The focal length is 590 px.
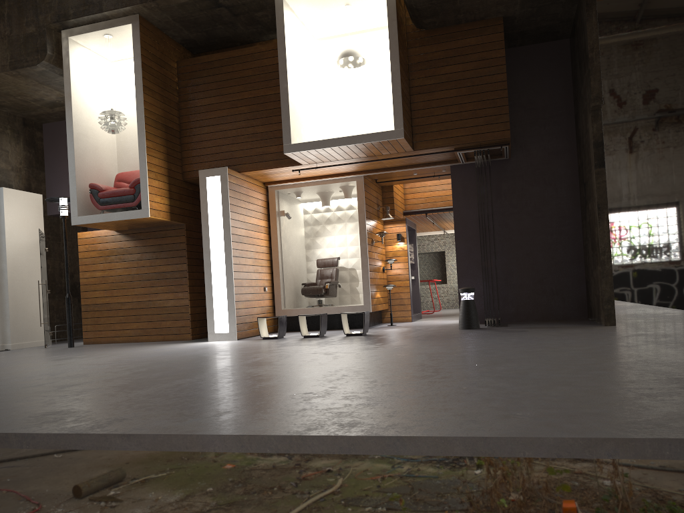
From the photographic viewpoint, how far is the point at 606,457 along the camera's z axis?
256cm

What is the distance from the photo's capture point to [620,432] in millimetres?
2629

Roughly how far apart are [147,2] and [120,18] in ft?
2.52

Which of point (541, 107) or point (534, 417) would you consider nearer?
point (534, 417)

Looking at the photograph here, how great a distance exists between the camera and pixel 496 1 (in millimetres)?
9132

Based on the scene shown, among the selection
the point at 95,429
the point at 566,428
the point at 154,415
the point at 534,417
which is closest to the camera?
the point at 566,428

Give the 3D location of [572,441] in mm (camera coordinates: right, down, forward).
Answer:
(1009, 683, 2593)

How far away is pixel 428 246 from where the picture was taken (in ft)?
68.3

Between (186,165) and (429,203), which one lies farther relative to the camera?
(429,203)

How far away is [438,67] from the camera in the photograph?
995 centimetres

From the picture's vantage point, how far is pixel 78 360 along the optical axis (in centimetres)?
822

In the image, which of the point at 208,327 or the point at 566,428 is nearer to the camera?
the point at 566,428

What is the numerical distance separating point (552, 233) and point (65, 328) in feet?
36.3

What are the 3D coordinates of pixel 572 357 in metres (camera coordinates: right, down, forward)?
(2.07, 0.64, 5.32)

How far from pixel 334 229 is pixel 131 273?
4514mm

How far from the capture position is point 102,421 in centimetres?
363

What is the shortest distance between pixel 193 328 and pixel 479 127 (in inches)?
250

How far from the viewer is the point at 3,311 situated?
1164 centimetres

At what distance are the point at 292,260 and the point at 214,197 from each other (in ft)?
9.20

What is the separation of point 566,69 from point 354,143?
4.42 meters

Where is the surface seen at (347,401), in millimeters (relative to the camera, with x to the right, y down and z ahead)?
(36, 741, 3789)

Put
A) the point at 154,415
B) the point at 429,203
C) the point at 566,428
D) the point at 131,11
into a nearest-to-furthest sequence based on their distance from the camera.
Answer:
the point at 566,428
the point at 154,415
the point at 131,11
the point at 429,203

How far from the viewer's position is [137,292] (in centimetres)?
1156
